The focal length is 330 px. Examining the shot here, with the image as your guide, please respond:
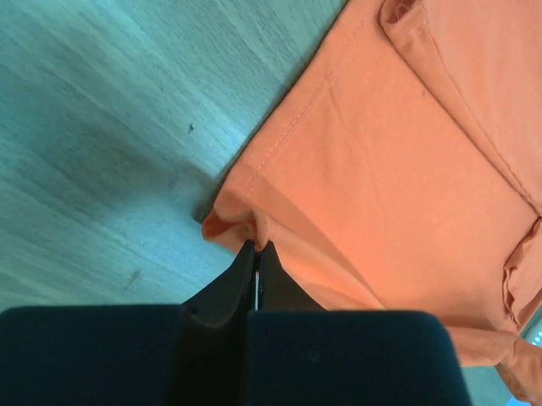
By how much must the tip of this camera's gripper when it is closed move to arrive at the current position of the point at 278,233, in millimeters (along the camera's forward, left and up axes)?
(49, -9, 1)

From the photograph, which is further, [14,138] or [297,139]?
[297,139]

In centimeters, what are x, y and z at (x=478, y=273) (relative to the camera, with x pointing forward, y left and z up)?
(38.1, -23.8, -7.7)

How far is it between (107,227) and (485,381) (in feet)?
2.292

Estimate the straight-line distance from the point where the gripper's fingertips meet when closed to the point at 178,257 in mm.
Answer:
59

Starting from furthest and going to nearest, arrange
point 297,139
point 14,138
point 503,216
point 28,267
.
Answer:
point 503,216, point 297,139, point 28,267, point 14,138

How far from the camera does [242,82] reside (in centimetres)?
16.3

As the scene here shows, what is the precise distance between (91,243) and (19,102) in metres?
0.066

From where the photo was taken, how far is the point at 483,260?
0.377 meters

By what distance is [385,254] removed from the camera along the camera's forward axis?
0.902 ft

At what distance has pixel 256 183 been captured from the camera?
0.186 metres

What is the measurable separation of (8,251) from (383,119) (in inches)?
8.43

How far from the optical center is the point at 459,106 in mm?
238

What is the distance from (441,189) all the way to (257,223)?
0.615 feet

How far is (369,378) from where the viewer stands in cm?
3.0

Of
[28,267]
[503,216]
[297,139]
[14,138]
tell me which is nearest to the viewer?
[14,138]

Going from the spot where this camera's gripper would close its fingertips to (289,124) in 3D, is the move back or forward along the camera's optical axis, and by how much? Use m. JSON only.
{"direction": "forward", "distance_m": 0.032}

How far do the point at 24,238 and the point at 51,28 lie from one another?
0.086 m

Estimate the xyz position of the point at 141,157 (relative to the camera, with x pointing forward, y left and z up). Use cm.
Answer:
(15.3, 6.1, 2.3)

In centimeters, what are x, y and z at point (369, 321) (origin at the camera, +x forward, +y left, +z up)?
(3.3, -1.0, -1.1)

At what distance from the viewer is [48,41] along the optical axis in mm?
121

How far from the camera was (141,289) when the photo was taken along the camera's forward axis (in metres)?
0.179

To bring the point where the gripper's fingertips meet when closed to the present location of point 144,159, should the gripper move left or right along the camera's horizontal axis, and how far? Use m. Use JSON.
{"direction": "left", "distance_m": 0.054}

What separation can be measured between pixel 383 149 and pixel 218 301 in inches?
7.15

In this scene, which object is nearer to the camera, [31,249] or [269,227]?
[31,249]

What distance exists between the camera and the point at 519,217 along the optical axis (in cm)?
37.8

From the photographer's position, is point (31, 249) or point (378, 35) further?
point (378, 35)
